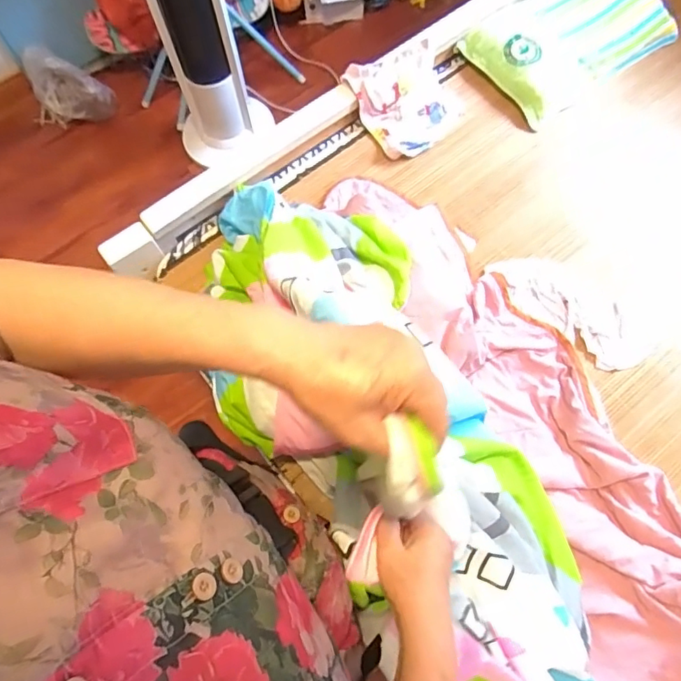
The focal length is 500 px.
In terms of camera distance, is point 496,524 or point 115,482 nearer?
point 115,482

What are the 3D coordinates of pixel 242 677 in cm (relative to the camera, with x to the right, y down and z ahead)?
(-4.4, 15.2, 21.4)

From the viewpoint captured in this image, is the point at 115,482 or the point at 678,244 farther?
the point at 678,244

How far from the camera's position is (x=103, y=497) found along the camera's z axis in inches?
9.10

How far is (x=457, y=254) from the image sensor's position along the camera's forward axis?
102.0 cm

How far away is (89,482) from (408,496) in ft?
0.618

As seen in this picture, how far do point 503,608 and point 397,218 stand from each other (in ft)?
2.394

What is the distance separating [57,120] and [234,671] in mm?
1909

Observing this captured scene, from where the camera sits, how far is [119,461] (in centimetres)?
24.7

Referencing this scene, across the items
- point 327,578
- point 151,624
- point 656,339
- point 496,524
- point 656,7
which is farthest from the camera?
point 656,7

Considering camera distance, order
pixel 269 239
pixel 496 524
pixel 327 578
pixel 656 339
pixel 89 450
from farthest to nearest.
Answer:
pixel 656 339
pixel 269 239
pixel 496 524
pixel 327 578
pixel 89 450

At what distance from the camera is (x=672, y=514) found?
79.9cm

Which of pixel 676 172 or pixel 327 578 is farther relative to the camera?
pixel 676 172

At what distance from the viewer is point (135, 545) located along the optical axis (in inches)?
8.93

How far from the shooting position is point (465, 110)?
1.157 meters

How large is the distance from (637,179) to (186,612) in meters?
1.227

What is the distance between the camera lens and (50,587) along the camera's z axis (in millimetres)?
191

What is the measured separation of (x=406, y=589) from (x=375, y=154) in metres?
0.951

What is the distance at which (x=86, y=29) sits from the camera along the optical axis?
1.709 metres

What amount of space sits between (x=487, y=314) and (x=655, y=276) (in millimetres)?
375

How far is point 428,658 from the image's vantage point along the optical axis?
13.57 inches

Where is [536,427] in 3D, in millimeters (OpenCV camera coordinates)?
(343, 154, 860)

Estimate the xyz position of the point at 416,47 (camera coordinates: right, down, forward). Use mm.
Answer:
(159, -601, 1100)
